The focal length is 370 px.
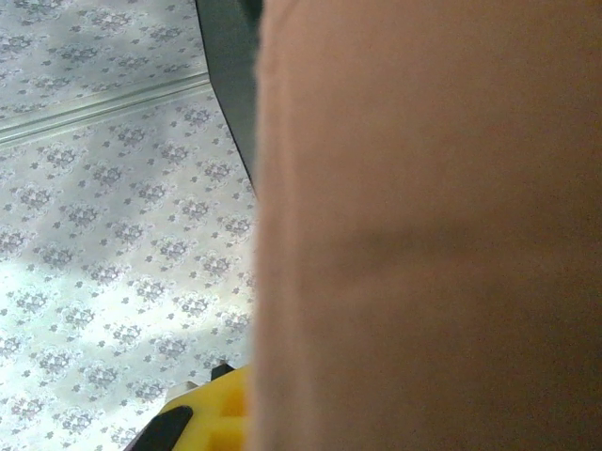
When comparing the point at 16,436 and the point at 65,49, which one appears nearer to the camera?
the point at 65,49

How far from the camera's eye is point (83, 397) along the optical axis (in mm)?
655

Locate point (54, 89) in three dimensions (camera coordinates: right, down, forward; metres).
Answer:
(-0.412, -0.226, 0.603)

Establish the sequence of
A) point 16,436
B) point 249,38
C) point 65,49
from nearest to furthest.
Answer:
point 249,38 → point 65,49 → point 16,436

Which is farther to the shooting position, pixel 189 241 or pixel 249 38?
pixel 189 241

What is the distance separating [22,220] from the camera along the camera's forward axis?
0.656 meters

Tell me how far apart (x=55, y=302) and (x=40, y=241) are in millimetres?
112

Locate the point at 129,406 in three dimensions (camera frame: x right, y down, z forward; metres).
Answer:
(-0.317, 0.332, 0.668)

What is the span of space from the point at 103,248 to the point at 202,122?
11.98 inches

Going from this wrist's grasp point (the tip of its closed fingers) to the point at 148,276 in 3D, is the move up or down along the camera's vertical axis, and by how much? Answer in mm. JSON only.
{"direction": "down", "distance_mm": 60}

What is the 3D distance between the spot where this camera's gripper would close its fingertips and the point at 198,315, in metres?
0.653

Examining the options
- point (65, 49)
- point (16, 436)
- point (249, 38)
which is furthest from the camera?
point (16, 436)

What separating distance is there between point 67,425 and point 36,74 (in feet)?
1.947

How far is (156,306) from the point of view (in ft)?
2.258

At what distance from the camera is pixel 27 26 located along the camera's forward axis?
0.459 m

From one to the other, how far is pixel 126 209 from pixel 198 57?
0.311 m

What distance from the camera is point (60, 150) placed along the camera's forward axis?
67.5 cm

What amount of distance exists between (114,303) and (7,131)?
35.9cm

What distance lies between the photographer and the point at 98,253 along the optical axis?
676 millimetres

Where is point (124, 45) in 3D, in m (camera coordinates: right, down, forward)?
(-0.274, -0.278, 0.561)

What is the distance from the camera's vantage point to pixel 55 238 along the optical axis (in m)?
0.664

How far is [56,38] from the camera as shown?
19.49 inches

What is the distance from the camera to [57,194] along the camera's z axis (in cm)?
67.0

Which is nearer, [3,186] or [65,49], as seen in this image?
[65,49]

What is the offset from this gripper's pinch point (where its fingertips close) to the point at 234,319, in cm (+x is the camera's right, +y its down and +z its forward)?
(-13.2, 14.7, 61.9)

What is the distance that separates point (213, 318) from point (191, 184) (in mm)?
264
